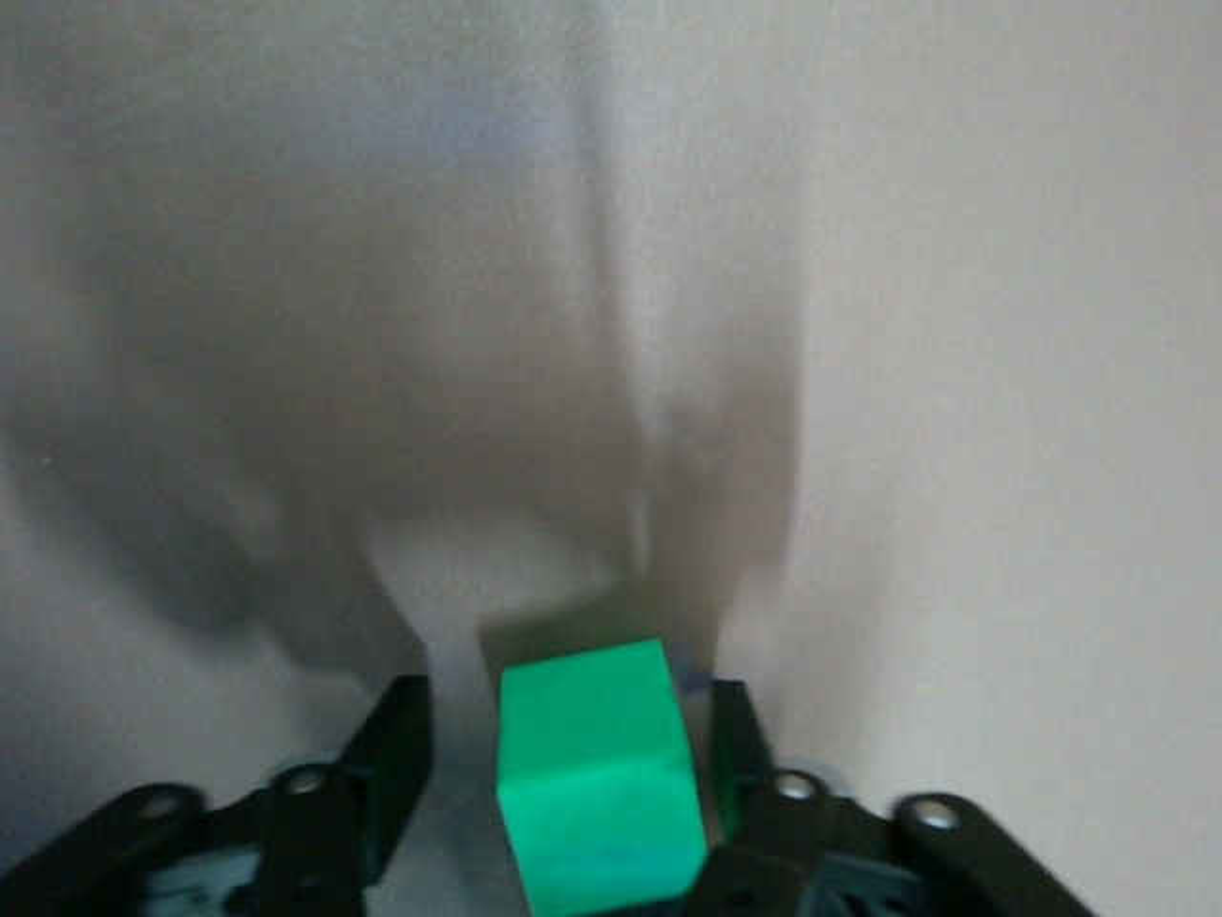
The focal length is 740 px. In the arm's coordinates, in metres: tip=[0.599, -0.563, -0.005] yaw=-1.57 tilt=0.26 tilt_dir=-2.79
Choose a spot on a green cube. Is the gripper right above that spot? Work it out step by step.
Green cube: at (596, 778)
Spot straight below the gripper: (570, 746)
Offset right in the picture: about 0.004 m
Offset up in the picture: about 0.023 m (measured parallel to the ground, though from here the point appears below the landing spot)
Picture right, in the arm's axes = (cos(yaw), sin(yaw)) = (cos(-1.57), sin(-1.57)) = (0.001, -1.000)
Picture up, in the arm's axes = (-sin(yaw), cos(yaw)) = (1.000, 0.001)
Move = offset right * picture right + offset up * picture up = 0.004 * (0.001, -1.000) + 0.023 * (1.000, 0.001) = (0.023, -0.004) m
New position = tip + move = (0.599, -0.563) + (0.023, -0.004) = (0.622, -0.567) m
Distance to move = sqrt(0.023^2 + (-0.004)^2) = 0.023 m
Lined up (within 0.02 m)? 0.023 >= 0.02, so no
